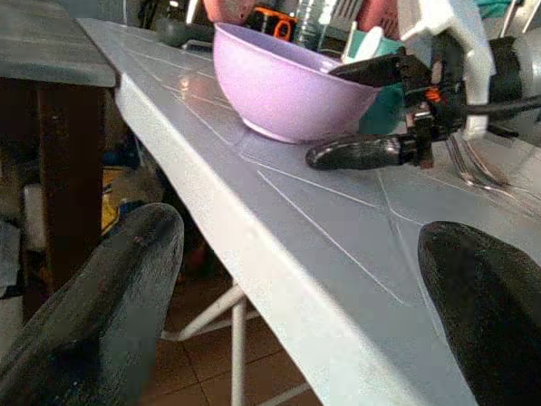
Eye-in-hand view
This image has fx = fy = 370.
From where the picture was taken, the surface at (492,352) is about 0.069 metres away.
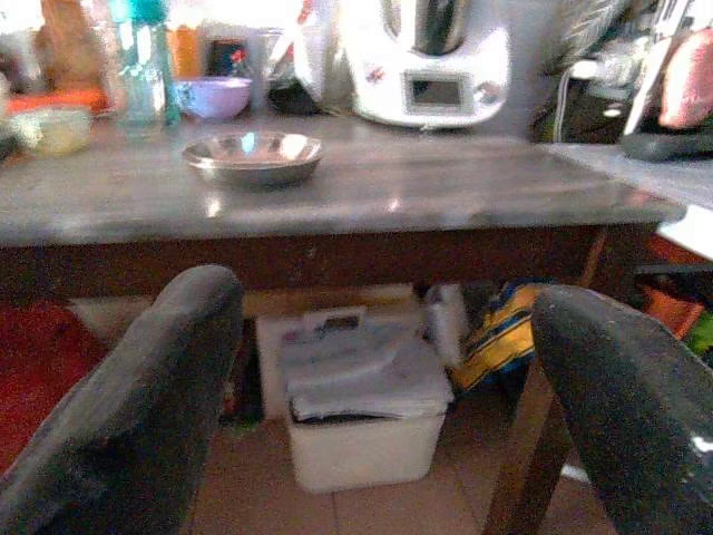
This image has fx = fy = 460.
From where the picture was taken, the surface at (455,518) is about 0.904 metres away.
